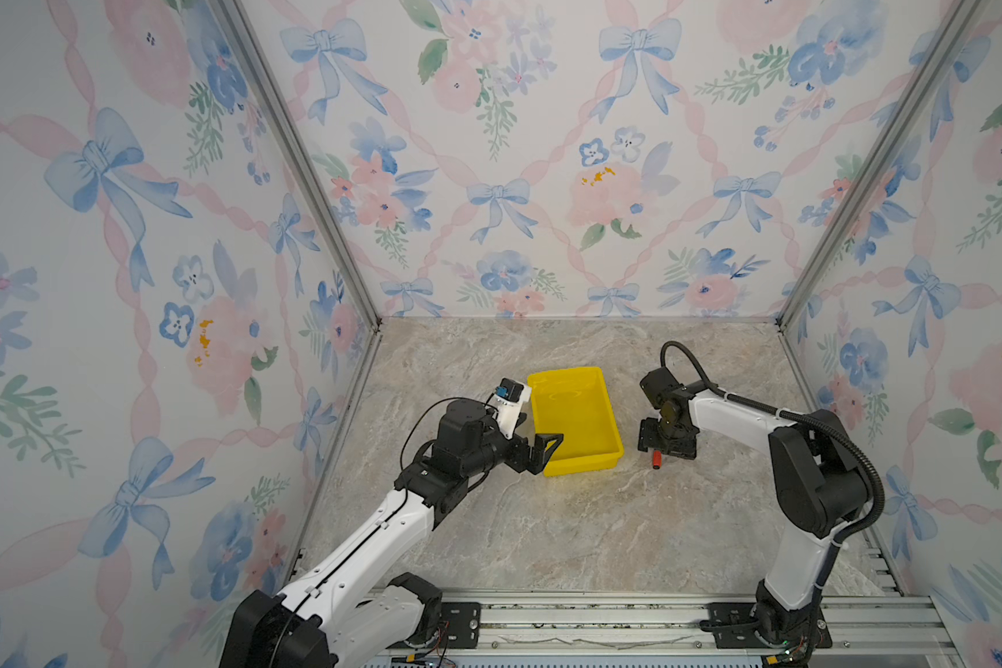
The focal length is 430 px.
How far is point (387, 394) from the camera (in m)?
1.073
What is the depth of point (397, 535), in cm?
51.2
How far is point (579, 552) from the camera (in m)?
0.839
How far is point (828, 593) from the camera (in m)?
0.792
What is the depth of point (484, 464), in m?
0.666
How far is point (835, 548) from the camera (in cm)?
55.0
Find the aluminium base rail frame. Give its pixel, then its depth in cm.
(650, 615), 77.7 cm
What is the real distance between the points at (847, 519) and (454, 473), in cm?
52.0
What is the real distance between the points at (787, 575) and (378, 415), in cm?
88.8
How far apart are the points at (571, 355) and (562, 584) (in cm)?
55.6
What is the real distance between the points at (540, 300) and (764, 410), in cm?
74.9
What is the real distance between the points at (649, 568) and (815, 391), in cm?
67.2
